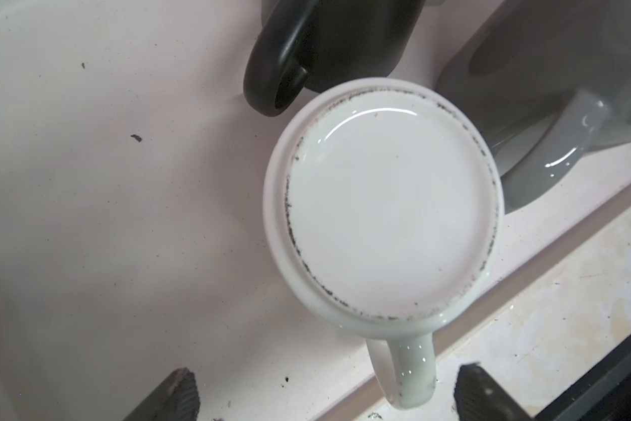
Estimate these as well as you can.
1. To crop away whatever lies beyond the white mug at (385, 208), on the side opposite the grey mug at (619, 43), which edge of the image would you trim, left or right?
Left
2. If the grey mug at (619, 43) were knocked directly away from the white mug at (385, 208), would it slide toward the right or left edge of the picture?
Right
